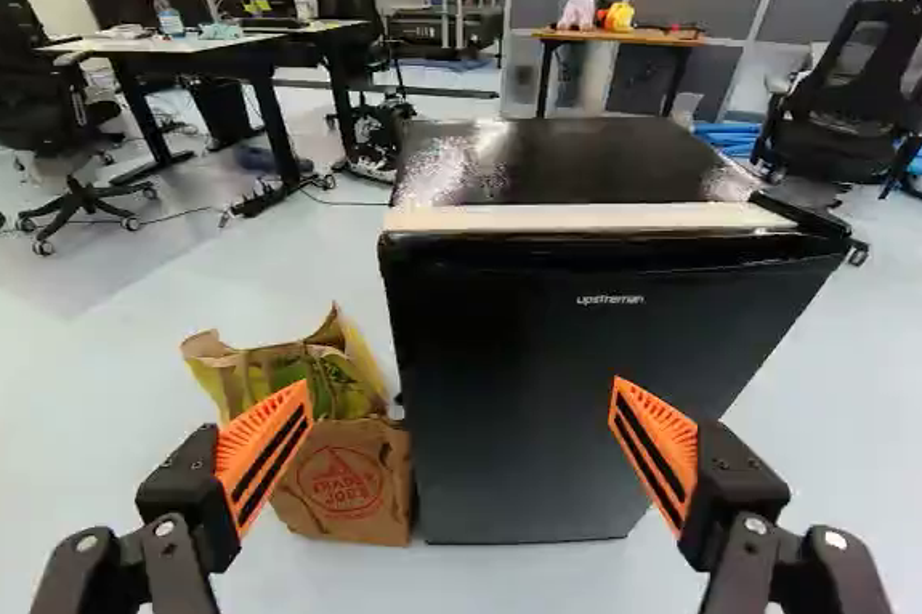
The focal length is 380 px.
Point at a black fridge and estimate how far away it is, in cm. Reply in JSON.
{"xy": [521, 388], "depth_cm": 48.0}
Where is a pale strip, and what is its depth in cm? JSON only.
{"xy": [594, 218], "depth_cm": 38.9}
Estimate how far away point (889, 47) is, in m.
1.190
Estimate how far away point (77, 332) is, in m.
1.394
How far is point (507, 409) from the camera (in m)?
0.509
